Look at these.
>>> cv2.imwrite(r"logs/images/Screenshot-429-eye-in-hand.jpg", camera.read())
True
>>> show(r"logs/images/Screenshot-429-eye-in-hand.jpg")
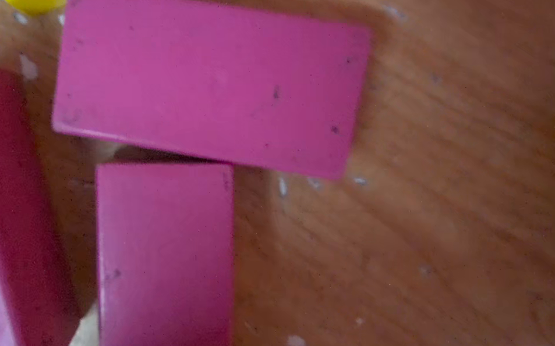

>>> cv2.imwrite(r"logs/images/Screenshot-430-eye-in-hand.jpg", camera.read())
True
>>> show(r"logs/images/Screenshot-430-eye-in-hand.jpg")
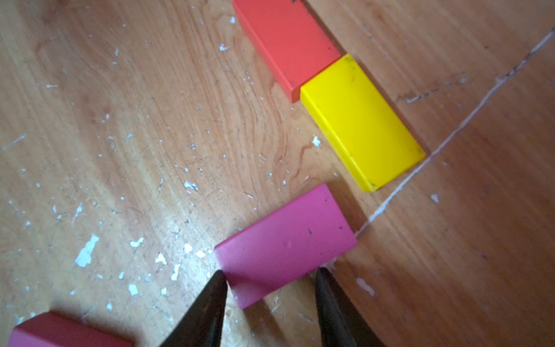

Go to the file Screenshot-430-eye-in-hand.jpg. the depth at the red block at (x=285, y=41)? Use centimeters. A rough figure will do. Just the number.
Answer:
10
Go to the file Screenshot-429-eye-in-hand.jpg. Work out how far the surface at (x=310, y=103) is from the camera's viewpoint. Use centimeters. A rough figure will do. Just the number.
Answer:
8
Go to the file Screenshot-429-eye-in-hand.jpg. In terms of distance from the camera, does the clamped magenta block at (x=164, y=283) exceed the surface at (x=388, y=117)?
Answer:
Nope
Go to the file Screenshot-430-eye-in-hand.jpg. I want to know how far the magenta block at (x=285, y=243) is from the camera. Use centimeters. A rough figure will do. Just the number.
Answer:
9
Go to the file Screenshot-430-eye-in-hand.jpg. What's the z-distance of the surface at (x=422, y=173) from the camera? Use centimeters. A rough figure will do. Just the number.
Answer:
10
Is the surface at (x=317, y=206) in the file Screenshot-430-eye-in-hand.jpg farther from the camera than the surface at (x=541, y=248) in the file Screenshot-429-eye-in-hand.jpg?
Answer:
Nope
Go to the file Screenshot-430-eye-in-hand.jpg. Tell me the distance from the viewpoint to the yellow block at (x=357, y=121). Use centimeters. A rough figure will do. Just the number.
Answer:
9
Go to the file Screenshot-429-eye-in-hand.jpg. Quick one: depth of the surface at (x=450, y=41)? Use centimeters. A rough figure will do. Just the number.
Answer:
10
